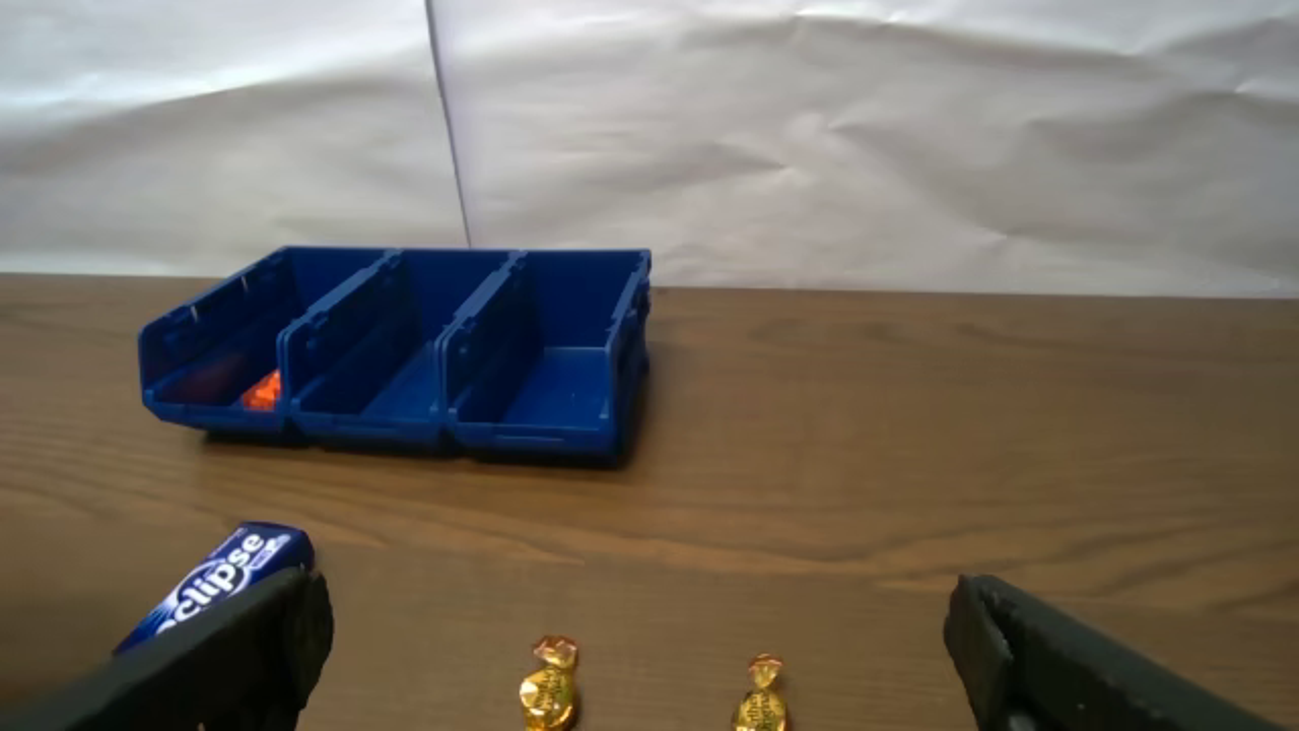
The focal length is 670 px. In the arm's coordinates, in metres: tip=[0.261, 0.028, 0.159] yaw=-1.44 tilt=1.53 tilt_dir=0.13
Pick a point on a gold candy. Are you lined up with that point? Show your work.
Gold candy: at (549, 691)
Where the gripper would land, going straight down: below the picture
Offset right in the picture: about -0.048 m
Offset up in the picture: about 0.089 m
Picture right, in the arm's axes = (cos(yaw), sin(yaw)) = (cos(-1.44), sin(-1.44)) = (0.130, -0.991)
Picture up, in the arm's axes = (-sin(yaw), cos(yaw)) = (0.991, 0.130)
Move = offset right * picture right + offset up * picture up = -0.048 * (0.130, -0.991) + 0.089 * (0.991, 0.130) = (0.082, 0.059) m
Target = tip + move = (0.261, 0.028) + (0.082, 0.059) = (0.343, 0.087) m
Distance to move = sqrt(0.082^2 + 0.059^2) = 0.101 m
Lined up (within 0.02 m)? 0.101 >= 0.02, so no
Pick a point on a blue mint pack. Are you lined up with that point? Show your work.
Blue mint pack: at (268, 547)
Where the gripper would land, going straight down: below the picture
Offset right in the picture: about -0.189 m
Offset up in the picture: about 0.156 m
Picture right, in the arm's axes = (cos(yaw), sin(yaw)) = (cos(-1.44), sin(-1.44)) = (0.130, -0.991)
Picture up, in the arm's axes = (-sin(yaw), cos(yaw)) = (0.991, 0.130)
Move = offset right * picture right + offset up * picture up = -0.189 * (0.130, -0.991) + 0.156 * (0.991, 0.130) = (0.130, 0.208) m
Target = tip + move = (0.261, 0.028) + (0.130, 0.208) = (0.391, 0.236) m
Distance to move = sqrt(0.130^2 + 0.208^2) = 0.245 m
Lined up (within 0.02 m)? 0.245 >= 0.02, so no
